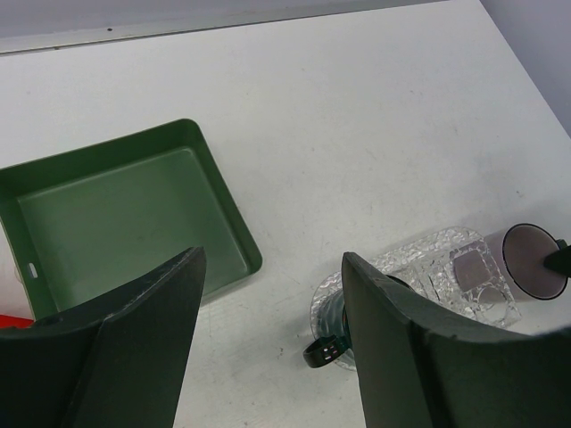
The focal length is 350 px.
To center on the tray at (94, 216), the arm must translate left.
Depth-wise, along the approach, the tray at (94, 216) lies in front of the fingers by 15.3 centimeters.
